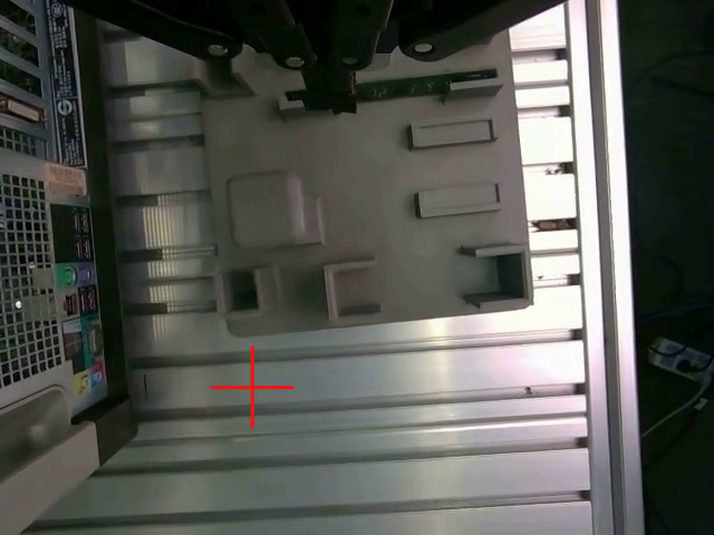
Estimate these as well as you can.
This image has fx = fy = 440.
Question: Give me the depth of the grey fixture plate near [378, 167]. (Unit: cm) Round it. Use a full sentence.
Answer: Measured from the camera, the grey fixture plate near [378, 167] is 31 cm away.

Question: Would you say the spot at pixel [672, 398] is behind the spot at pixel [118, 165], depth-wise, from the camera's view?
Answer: Yes.

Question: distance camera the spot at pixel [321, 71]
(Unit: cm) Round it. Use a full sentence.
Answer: Measured from the camera, the spot at pixel [321, 71] is 13 cm away.

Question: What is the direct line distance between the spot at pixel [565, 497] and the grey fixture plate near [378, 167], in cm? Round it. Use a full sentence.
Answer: The distance separating the spot at pixel [565, 497] and the grey fixture plate near [378, 167] is roughly 28 cm.

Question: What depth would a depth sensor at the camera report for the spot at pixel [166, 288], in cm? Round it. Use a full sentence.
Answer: The spot at pixel [166, 288] has a depth from the camera of 32 cm.

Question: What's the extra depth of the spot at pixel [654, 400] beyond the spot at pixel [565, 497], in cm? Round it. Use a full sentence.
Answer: The depth gap between the spot at pixel [565, 497] and the farther spot at pixel [654, 400] is 81 cm.

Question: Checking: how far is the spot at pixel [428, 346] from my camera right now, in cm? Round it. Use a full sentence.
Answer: Judging by eye, the spot at pixel [428, 346] is 32 cm from the camera.

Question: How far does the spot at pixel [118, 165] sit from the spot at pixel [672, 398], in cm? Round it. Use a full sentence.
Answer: The spot at pixel [672, 398] and the spot at pixel [118, 165] sit about 135 cm from each other.

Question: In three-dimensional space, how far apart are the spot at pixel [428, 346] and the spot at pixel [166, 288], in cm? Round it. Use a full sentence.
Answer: The distance from the spot at pixel [428, 346] to the spot at pixel [166, 288] is 19 cm.

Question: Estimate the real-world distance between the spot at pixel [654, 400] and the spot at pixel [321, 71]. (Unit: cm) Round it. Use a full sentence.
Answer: Measured point to point, the spot at pixel [654, 400] and the spot at pixel [321, 71] are 134 cm apart.

